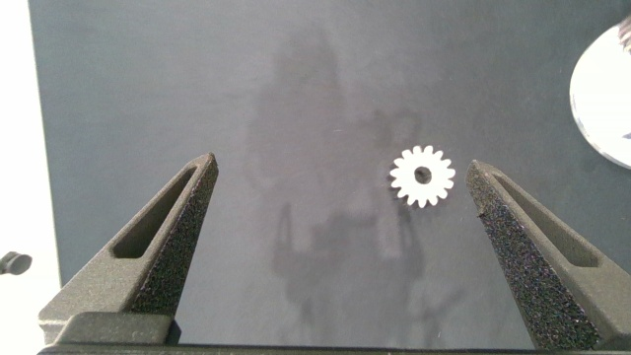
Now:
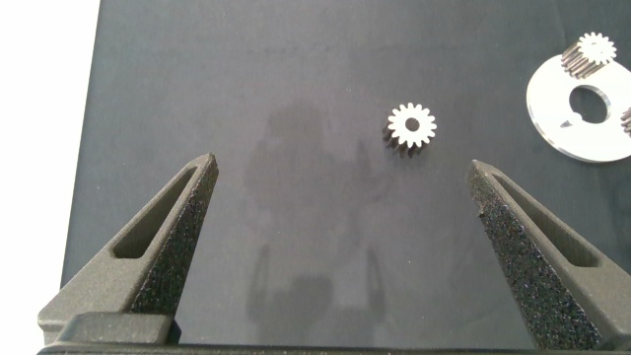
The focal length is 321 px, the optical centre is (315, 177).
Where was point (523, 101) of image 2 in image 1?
[565, 102]
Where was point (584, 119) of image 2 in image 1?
out of view
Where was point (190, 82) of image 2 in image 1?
[153, 153]
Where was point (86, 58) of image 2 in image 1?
[34, 145]
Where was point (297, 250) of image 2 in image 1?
[308, 337]
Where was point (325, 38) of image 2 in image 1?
[300, 64]
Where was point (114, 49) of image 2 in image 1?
[62, 128]
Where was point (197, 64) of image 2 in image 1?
[156, 129]
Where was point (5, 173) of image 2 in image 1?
out of view
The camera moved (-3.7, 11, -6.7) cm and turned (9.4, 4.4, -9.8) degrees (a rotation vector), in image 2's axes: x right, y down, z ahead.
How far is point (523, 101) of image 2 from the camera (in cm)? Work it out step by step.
In image 1: (565, 102)
Lens distortion: small
Without the rotation = (565, 102) rotated by (-9.4, -4.4, 9.8) degrees = (529, 197)
Parallax in y = 197 − 101 = 96 px
Pixels from centre = 197 − 177 = 20 px
Depth = (focal length × move down − pixels from centre × move ahead) / parallax = (321 × 11 − 20 × (-6.7)) / 96 = (3531 − (-134)) / 96 = 3665 / 96 = 38.2 cm
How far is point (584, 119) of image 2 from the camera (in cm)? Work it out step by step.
In image 1: out of view, so can't triangulate
Depth by eye ≈ 37.3 cm
